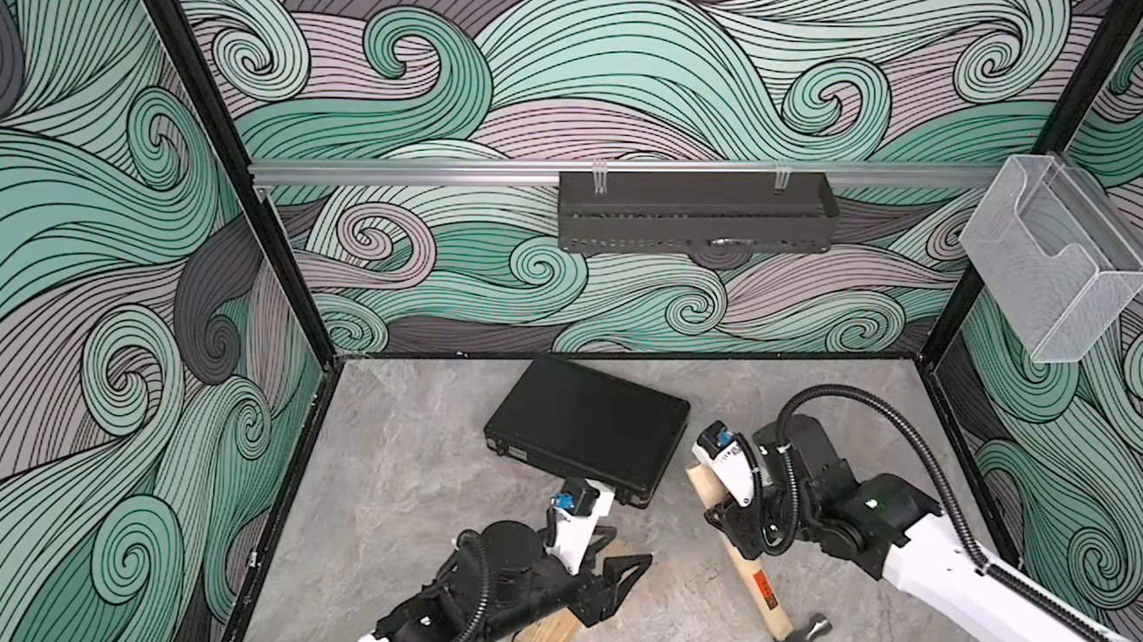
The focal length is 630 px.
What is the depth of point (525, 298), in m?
1.172
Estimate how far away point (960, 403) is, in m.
1.182
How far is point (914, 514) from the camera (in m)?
0.536
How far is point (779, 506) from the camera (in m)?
0.652
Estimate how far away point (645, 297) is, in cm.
118.6
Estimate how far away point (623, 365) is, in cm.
123.8
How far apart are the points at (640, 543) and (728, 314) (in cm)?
48.9
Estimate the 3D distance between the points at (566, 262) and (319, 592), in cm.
66.6
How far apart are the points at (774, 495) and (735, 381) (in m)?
0.556
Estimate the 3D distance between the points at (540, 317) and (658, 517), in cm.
45.0
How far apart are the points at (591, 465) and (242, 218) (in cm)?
67.4
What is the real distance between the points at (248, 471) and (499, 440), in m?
0.400
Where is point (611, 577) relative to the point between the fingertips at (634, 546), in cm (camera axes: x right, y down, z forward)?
-2.7, 1.4, -8.2
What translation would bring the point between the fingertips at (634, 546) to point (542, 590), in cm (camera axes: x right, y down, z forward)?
-9.6, 2.1, -10.1
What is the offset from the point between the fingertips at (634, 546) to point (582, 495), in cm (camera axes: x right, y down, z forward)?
-5.6, -7.4, -10.9
